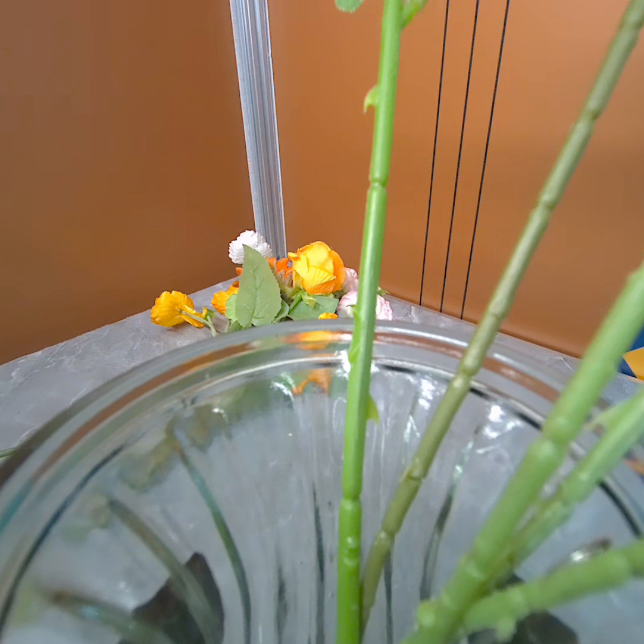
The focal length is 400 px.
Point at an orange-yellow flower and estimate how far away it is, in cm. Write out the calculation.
Position in the image: (319, 271)
Opposite edges: (293, 273), (342, 263)
Span in pixels = √((342 - 293)² + (273 - 263)²) = 50 px
True span ≈ 5.9 cm
Depth = focal length × true span / span in pixels = 400 × 5.9 / 50 = 47.2 cm
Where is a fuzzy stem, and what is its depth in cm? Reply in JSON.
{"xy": [438, 626], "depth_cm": 6.6}
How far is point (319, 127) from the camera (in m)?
0.659
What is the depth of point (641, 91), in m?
0.398
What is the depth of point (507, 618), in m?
0.062
